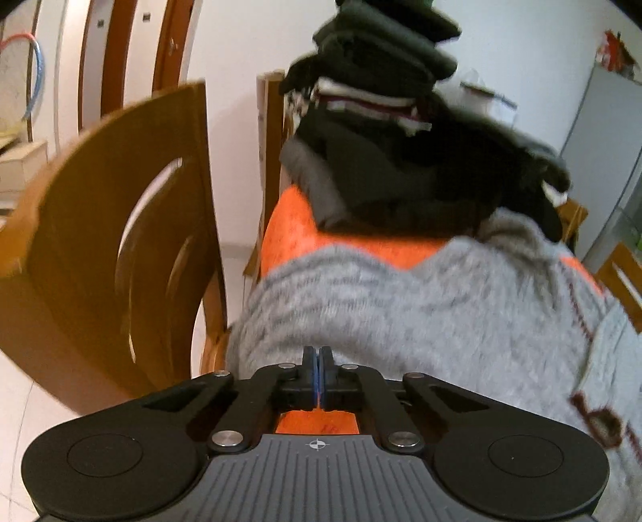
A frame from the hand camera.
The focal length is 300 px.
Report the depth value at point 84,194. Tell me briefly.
Close to 5.3 in.
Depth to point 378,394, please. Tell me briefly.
3.2 in or so.
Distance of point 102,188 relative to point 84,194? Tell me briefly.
Roughly 1.3 in.
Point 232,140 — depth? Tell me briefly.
Depth: 40.8 in.
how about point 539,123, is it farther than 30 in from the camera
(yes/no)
Yes
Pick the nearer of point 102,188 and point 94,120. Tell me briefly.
I'd say point 102,188.
